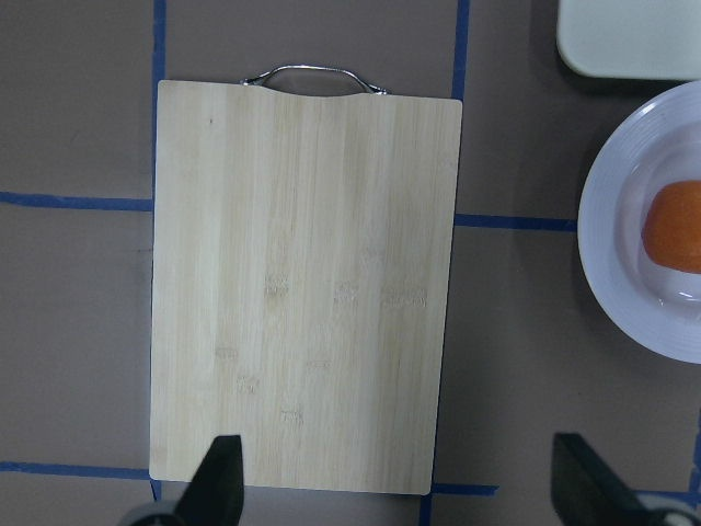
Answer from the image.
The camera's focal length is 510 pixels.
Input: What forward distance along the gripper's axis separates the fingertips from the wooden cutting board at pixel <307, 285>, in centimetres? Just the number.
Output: 26.2
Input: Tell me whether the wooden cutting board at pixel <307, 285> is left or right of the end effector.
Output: left
